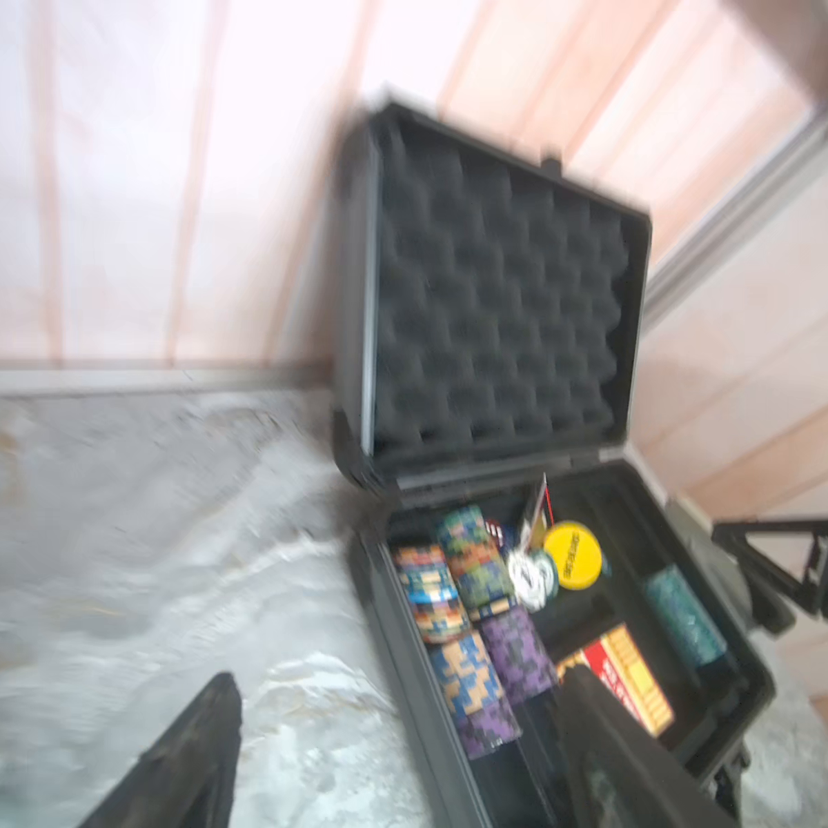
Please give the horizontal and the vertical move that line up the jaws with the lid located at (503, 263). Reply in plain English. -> 7.4 centimetres right and 3.2 centimetres up in the gripper's own frame.
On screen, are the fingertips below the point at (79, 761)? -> No.
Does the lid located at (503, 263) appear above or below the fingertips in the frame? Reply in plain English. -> In the frame, the lid located at (503, 263) is above the fingertips.
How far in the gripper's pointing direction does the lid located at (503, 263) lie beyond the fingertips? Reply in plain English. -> 29.1 centimetres forward.
